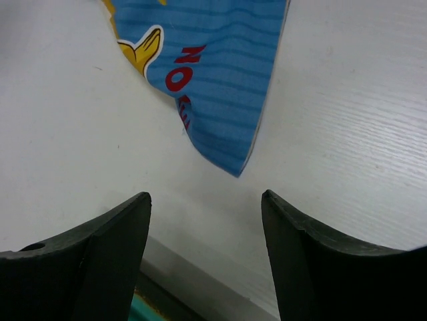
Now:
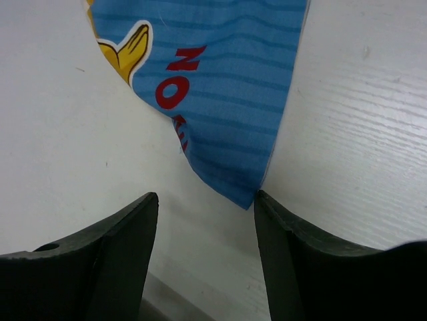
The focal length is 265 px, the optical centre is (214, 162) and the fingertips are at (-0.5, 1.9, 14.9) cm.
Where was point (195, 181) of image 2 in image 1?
[195, 156]
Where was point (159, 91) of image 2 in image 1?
[168, 78]
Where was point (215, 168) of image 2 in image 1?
[212, 139]
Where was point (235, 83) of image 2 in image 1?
[229, 71]
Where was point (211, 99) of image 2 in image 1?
[210, 83]
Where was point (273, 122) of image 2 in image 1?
[258, 102]
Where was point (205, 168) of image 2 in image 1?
[204, 140]
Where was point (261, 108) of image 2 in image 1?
[248, 91]
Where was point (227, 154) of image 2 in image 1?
[221, 126]
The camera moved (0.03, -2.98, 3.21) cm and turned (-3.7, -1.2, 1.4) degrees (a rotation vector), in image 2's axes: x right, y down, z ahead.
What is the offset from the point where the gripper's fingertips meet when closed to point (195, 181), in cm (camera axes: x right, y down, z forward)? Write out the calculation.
Match in image 1: (195, 156)
Lens distortion: small
With the camera's turn undone = (195, 156) rotated by (3.7, 1.2, -1.4) degrees = (200, 139)
Disparity in y = 139 - 181 = -42 px
Pixels from centre = 139 - 162 = -23 px
Depth = (focal length × move down - pixels from centre × move ahead) / disparity = (265 × (-2.98) - (-23) × 3.21) / (-42) = (-789.7 - (-73.83)) / (-42) = -715.87 / (-42) = 17.0 cm
Right of the camera = (x - centre x) × depth / focal length = (195 - 214) × 17.0 / 265 = -1.2 cm
Down from the camera = (y - centre y) × depth / focal length = (181 - 162) × 17.0 / 265 = 1.2 cm
From the fingertips = (right, down, depth) - fingertips = (-1.2, 1.2, 17.0) - (-0.5, 1.9, 14.9) = (-0.7, -0.7, 2.1) cm
Between the fingers? no
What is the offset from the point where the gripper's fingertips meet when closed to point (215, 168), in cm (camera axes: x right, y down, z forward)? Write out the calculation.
Match in image 1: (212, 139)
Lens distortion: small
With the camera's turn undone = (212, 139) rotated by (3.7, 1.2, -1.4) degrees = (217, 122)
Disparity in y = 122 - 168 = -46 px
Pixels from centre = 122 - 162 = -40 px
Depth = (focal length × move down - pixels from centre × move ahead) / disparity = (265 × (-2.98) - (-40) × 3.21) / (-46) = (-789.7 - (-128.4)) / (-46) = -661.3 / (-46) = 14.4 cm
Right of the camera = (x - centre x) × depth / focal length = (215 - 214) × 14.4 / 265 = 0.1 cm
Down from the camera = (y - centre y) × depth / focal length = (168 - 162) × 14.4 / 265 = 0.3 cm
From the fingertips = (right, down, depth) - fingertips = (0.1, 0.3, 14.4) - (-0.5, 1.9, 14.9) = (0.6, -1.6, -0.5) cm
Between the fingers? maybe
